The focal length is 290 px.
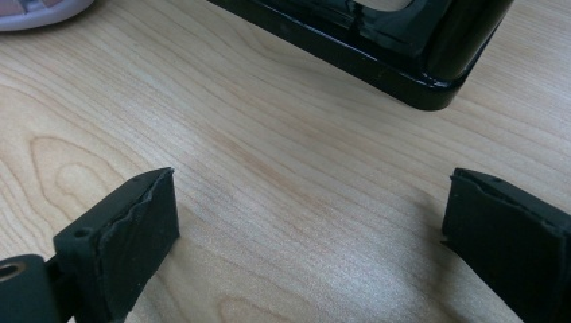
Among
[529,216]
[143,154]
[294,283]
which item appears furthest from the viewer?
[143,154]

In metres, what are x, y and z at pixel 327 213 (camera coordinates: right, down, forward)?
(0.015, 0.018, 0.101)

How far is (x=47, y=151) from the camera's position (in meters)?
0.113

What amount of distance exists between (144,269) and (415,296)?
0.253 ft

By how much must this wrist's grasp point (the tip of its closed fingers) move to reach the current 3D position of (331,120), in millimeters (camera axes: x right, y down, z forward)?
(10, -23, 6)

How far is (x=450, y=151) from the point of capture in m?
0.112

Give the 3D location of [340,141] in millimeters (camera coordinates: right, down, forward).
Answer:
(21, -7, 114)

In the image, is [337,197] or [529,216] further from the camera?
[337,197]

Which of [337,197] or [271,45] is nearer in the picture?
[337,197]

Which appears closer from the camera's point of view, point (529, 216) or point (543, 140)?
point (529, 216)

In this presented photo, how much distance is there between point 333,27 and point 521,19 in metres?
0.103

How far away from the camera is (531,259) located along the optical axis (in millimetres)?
60

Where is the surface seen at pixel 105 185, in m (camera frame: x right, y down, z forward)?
(-0.065, 0.009, 0.106)

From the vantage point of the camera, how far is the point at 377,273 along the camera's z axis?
9.2cm

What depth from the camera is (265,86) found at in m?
0.127

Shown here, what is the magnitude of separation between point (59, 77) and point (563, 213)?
7.09 inches

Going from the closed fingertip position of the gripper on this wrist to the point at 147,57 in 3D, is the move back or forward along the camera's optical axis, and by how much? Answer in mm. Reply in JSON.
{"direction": "forward", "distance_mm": 24}

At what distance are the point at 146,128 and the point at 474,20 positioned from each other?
0.406 feet

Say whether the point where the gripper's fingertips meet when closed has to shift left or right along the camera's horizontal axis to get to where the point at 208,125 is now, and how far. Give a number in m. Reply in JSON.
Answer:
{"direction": "left", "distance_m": 0.040}

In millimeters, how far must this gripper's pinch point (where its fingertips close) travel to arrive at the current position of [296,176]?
7

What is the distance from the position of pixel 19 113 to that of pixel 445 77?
172 mm

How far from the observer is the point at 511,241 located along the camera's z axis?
6.4cm

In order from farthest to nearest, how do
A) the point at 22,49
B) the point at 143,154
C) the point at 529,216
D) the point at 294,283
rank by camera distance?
the point at 22,49 → the point at 143,154 → the point at 294,283 → the point at 529,216

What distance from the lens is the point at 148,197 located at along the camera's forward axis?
0.230ft

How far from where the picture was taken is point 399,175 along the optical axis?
10.7 cm

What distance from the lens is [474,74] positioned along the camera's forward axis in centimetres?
13.0
